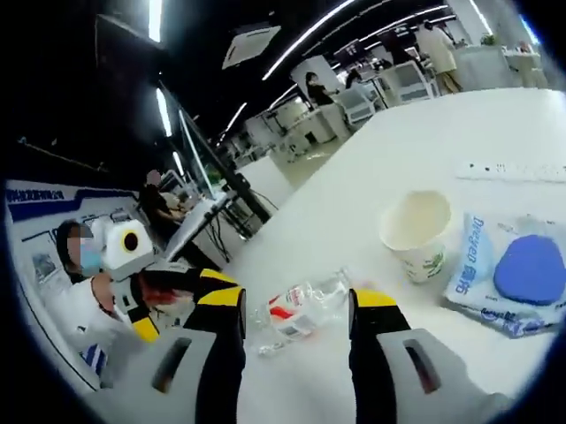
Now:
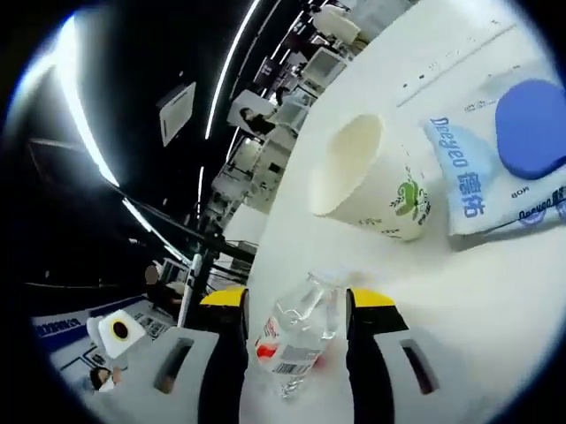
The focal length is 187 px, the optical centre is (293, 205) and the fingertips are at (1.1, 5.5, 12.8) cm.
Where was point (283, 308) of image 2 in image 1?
[312, 288]
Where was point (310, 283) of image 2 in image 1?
[337, 276]
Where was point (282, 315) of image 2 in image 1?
[310, 292]
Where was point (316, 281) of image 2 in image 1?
[343, 276]
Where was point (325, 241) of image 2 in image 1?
[351, 245]
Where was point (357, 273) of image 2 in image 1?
[369, 282]
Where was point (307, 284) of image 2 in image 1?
[332, 275]
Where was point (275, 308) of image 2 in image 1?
[304, 284]
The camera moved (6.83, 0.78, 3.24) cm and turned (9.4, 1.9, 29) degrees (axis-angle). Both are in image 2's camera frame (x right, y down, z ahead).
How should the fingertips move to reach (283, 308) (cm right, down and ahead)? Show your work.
Same point in image 1: (312, 288)
Lens distortion: too large to triangulate
Depth ≈ 14.0 cm
Right of the camera ≈ -0.8 cm
Down from the camera ≈ 8.7 cm
From the fingertips = (right, down, depth) - fingertips = (-0.8, 8.7, 14.0) - (1.1, 5.5, 12.8) = (-1.9, 3.2, 1.2) cm
Would the fingertips close on that exact spot? no
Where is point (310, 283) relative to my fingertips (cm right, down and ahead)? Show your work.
Same point in image 1: (337, 276)
Lens distortion: too large to triangulate
Depth ≈ 14.0 cm
Right of the camera ≈ 1.4 cm
Down from the camera ≈ 6.3 cm
From the fingertips = (right, down, depth) - fingertips = (1.4, 6.3, 14.0) - (1.1, 5.5, 12.8) = (0.3, 0.8, 1.2) cm
Would the fingertips close on that exact spot? maybe
